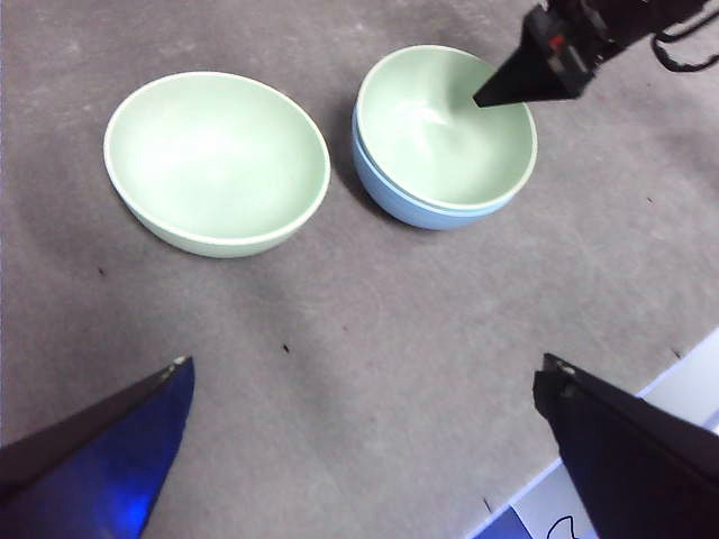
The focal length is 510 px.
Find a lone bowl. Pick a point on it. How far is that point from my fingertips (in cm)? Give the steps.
Where the fingertips would meet: at (367, 372), depth ≈ 13.3 cm
Lone bowl: at (216, 160), depth ≈ 37.6 cm
Forward = object depth - fingertip depth = 37.6 - 13.3 = 24.3 cm
Right of the fingertips ≈ -11.1 cm
Down from the fingertips ≈ -10.8 cm
Distance = √(forward² + right² + down²) = √(24.3² + (-11.1)² + (-10.8)²) = 28.8 cm
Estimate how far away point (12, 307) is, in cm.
29.9
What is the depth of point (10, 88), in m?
0.368
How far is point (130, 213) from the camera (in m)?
0.349
